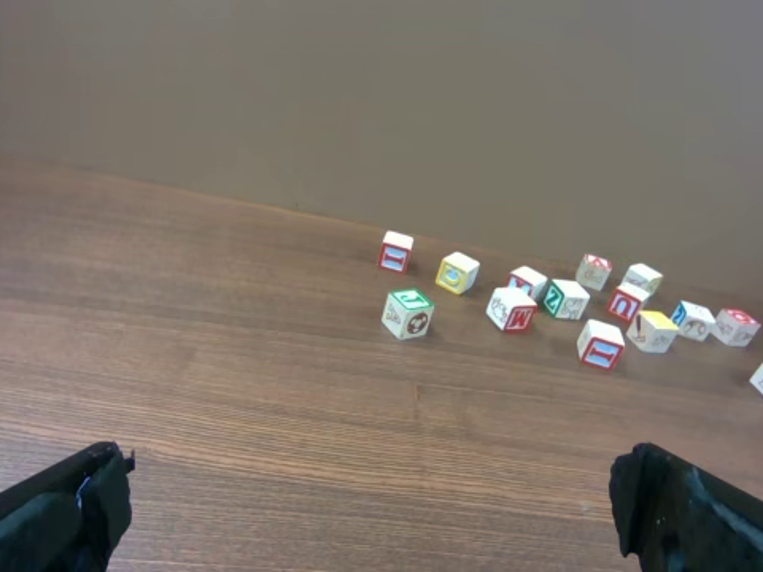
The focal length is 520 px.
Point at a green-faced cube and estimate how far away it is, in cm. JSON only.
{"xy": [565, 302], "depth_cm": 51.5}
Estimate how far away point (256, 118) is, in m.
0.566
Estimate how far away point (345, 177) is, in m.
0.601
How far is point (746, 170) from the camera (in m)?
0.604
